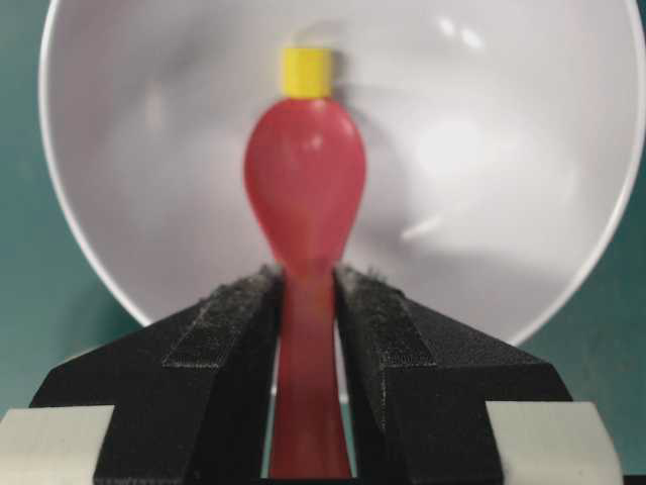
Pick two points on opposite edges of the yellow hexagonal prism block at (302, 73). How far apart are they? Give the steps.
True span: about 1.6 cm
Edges: (281, 73), (332, 73)
Apparent span = 332 - 281 = 51 px
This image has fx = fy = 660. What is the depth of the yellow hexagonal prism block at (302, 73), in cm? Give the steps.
Depth = focal length * true span / apparent span = 660 * 1.6 / 51 = 20.7 cm
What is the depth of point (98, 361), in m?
0.091
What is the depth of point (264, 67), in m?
0.220
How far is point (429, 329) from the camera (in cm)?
10.3
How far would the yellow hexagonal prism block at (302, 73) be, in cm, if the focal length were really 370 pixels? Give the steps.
Depth = focal length * true span / apparent span = 370 * 1.6 / 51 = 11.6 cm
